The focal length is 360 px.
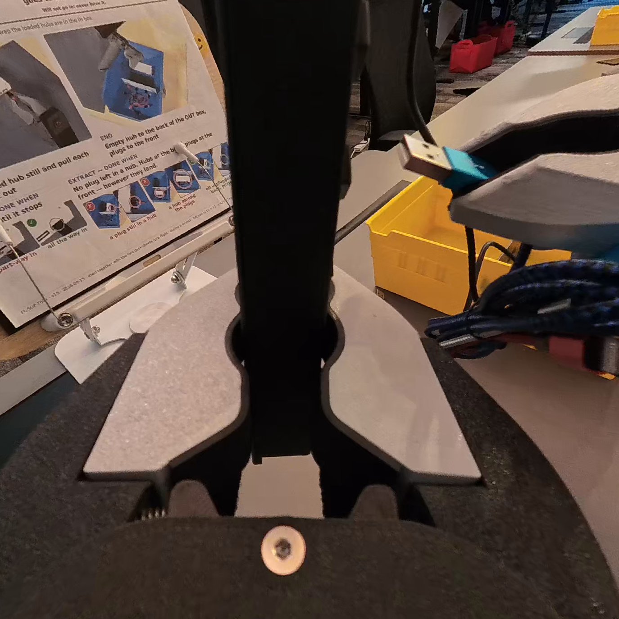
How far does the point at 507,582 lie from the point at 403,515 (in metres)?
0.020

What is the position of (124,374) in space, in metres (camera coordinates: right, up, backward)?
(-0.042, -0.014, -0.079)

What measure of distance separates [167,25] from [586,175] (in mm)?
406

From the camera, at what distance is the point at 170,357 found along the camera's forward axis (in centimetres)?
8.4

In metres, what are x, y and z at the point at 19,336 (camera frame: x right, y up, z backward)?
(-0.239, -0.022, -0.283)

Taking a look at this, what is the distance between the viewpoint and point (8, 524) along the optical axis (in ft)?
0.175

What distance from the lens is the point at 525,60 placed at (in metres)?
1.500

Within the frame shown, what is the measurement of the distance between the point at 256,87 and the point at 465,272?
1.249 feet

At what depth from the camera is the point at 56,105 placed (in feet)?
0.924

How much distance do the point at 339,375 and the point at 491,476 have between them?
33mm

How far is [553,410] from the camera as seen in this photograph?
361 mm

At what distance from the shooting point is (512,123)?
10.4 centimetres

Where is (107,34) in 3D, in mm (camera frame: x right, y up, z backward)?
(-180, 244, -302)

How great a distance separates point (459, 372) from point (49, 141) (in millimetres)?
352

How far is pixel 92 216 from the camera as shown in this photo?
30.9 cm

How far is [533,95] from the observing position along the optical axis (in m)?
1.158

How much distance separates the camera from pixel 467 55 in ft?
12.765

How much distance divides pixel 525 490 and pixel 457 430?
0.014 m
